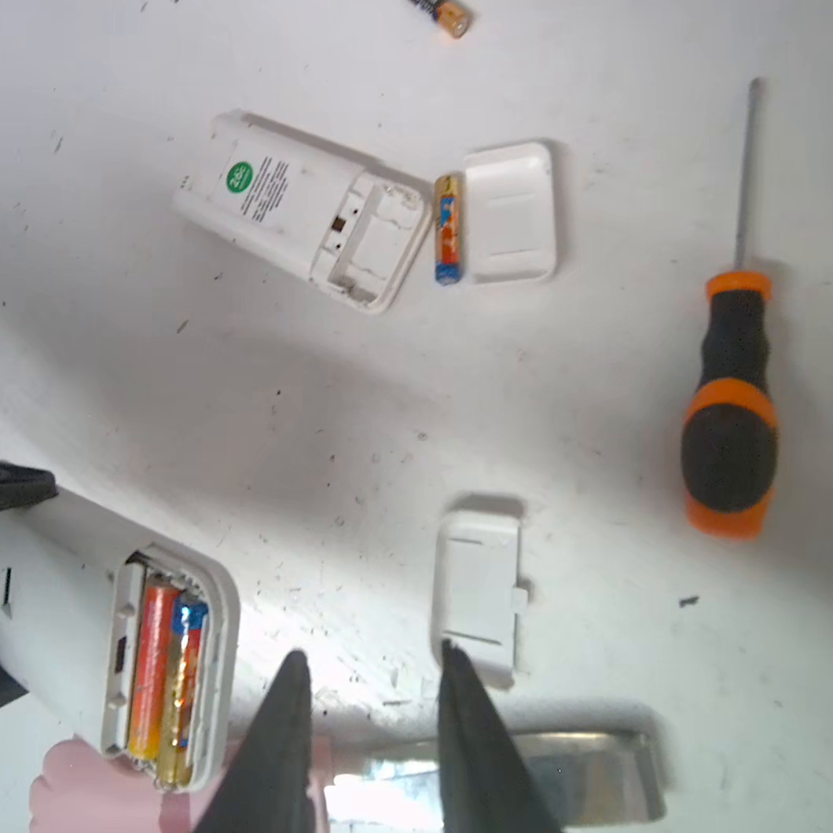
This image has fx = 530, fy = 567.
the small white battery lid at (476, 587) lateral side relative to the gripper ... Right
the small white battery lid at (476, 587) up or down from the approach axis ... Down
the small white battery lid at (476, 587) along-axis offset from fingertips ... 8 centimetres
